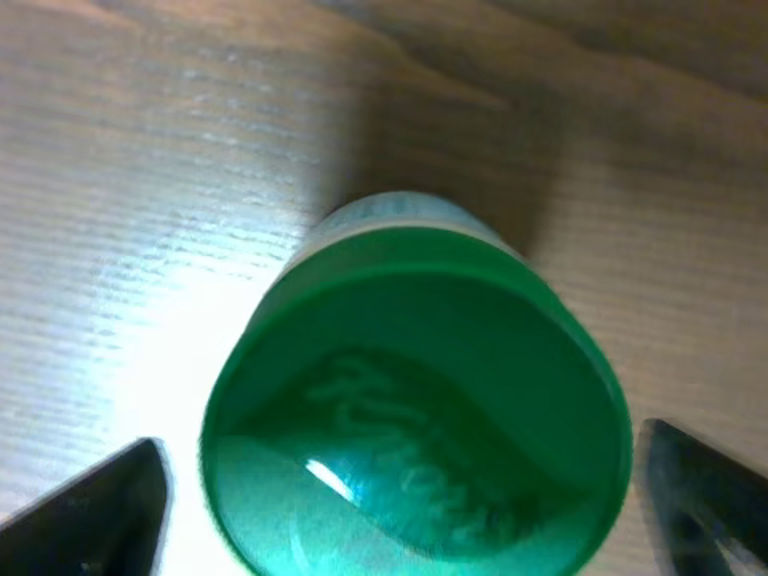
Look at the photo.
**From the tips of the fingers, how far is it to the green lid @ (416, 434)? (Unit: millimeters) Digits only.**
24

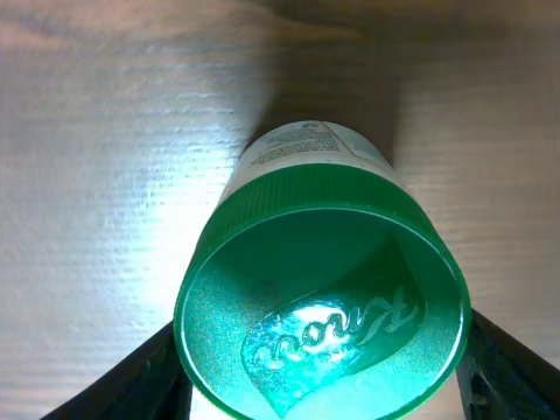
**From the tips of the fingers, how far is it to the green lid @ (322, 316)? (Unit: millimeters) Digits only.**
20

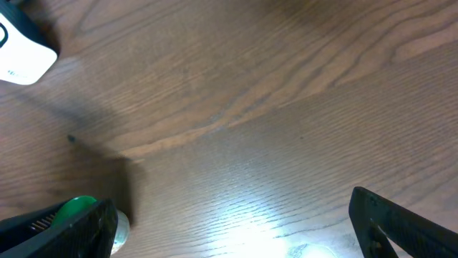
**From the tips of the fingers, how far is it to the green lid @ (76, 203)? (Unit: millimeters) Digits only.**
303

